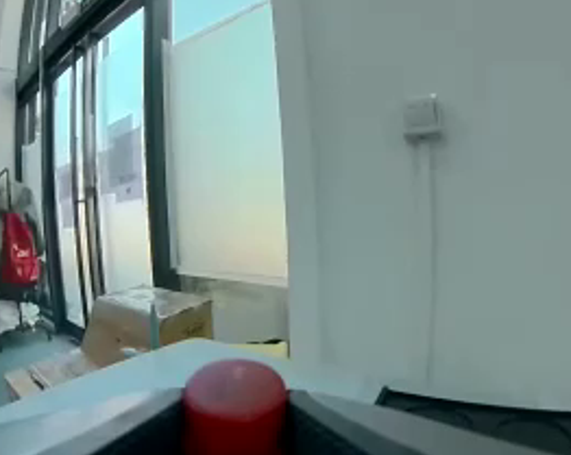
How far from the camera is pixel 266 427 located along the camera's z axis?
8.3 centimetres

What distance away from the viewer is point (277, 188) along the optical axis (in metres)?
1.313

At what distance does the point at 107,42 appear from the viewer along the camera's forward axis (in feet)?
6.235

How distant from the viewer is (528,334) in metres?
0.626

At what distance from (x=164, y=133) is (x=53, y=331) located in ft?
7.257

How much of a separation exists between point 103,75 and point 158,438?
97.65 inches

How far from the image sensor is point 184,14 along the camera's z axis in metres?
1.547

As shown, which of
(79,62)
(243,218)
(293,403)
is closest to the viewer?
(293,403)

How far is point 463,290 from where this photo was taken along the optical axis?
700 mm

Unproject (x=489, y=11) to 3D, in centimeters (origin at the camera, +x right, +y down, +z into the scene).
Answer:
(46.4, -47.6, 61.3)

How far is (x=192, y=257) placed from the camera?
1.608 meters

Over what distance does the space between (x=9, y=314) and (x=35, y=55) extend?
8.232 ft

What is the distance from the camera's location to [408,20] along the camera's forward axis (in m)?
0.707

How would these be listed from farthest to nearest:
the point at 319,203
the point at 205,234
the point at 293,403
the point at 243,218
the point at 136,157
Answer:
the point at 136,157, the point at 205,234, the point at 243,218, the point at 319,203, the point at 293,403

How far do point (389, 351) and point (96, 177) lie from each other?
206.5 cm

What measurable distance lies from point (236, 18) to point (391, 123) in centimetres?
103.4

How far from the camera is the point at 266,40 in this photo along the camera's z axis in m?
1.277

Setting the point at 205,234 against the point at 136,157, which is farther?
the point at 136,157

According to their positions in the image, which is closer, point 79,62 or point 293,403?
point 293,403

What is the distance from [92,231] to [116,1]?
1.577 meters

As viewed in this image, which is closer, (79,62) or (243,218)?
(243,218)

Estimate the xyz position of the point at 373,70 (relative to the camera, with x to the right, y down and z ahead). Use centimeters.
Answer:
(22.2, -38.3, 76.5)

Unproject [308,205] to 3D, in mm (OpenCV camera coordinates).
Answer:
(60, -57, 863)
